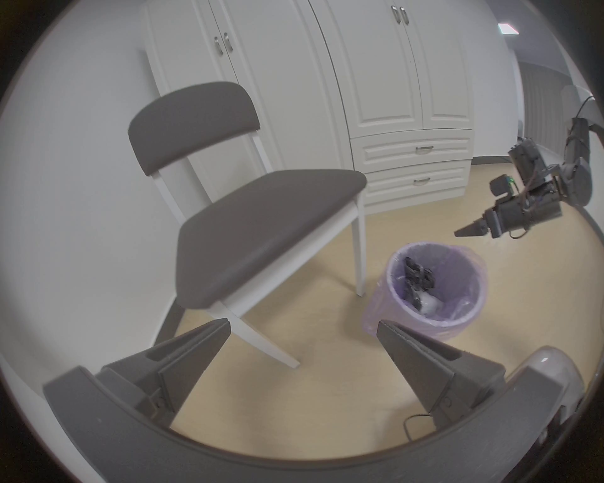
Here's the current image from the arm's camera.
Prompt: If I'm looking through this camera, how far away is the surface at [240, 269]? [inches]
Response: ~7.1 in.

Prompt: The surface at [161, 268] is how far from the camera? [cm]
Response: ~64.8 cm.

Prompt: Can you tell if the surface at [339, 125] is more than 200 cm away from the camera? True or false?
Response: False.

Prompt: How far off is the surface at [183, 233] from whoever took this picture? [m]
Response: ~0.337 m.

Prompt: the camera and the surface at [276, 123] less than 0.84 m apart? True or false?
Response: True.

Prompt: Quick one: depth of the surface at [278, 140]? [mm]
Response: ~666 mm.

